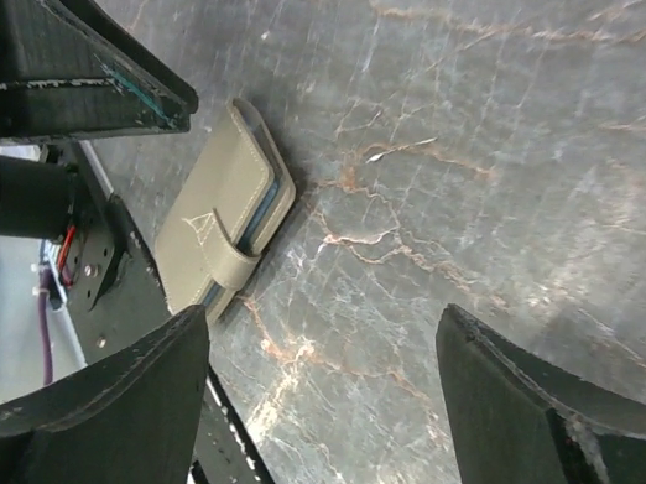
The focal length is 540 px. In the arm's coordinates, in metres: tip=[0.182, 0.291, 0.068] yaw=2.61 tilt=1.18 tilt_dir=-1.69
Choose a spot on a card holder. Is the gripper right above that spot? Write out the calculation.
Card holder: pixel (236, 196)
Going straight down, the gripper lands at: (445, 315)
Gap right in the picture ~ -0.096 m
Gap up in the picture ~ 0.057 m
Picture right, in the arm's axes = (cos(yaw), sin(yaw)) = (cos(2.61), sin(2.61)) = (-0.862, 0.507)
Picture up, in the arm's axes = (-sin(yaw), cos(yaw)) = (-0.507, -0.862)
Move = gap right * picture right + gap up * picture up = -0.096 * (-0.862, 0.507) + 0.057 * (-0.507, -0.862) = (0.054, -0.098) m
Goal = tip + move = (0.182, 0.291) + (0.054, -0.098) = (0.236, 0.193) m
Distance to move = sqrt(0.054**2 + (-0.098)**2) = 0.112 m
Lined up (within 0.02 m)? 0.112 >= 0.02, so no
